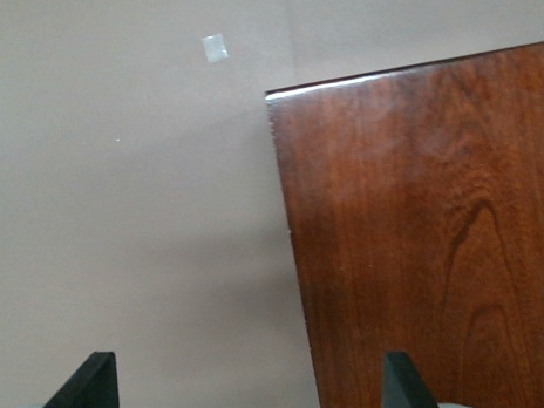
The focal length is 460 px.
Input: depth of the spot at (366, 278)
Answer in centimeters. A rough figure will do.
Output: about 38 cm
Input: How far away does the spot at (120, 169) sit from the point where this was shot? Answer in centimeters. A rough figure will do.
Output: about 58 cm
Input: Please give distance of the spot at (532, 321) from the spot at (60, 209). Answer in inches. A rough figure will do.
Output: about 21 in
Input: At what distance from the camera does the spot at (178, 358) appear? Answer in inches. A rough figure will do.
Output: about 24 in
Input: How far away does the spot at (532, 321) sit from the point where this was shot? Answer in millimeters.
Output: about 380 mm
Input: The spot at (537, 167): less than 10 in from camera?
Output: no
